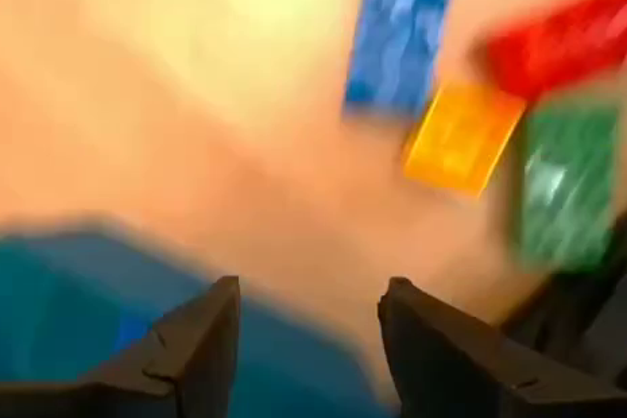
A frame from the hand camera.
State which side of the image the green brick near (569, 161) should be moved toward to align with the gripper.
left
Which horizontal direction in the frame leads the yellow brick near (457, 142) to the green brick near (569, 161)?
right
